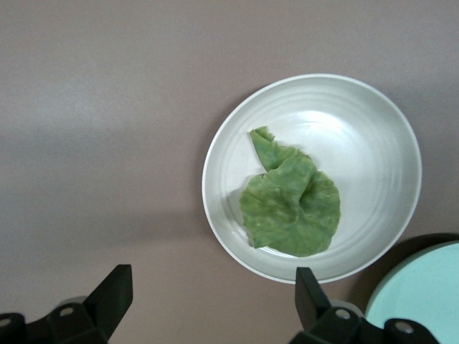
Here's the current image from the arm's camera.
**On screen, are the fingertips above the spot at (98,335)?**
yes

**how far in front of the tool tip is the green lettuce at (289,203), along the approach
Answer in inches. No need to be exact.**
4

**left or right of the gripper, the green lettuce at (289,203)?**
right

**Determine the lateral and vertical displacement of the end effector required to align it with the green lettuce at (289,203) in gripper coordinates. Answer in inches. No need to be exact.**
2 to the right, 1 up

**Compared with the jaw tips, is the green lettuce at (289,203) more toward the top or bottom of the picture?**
top

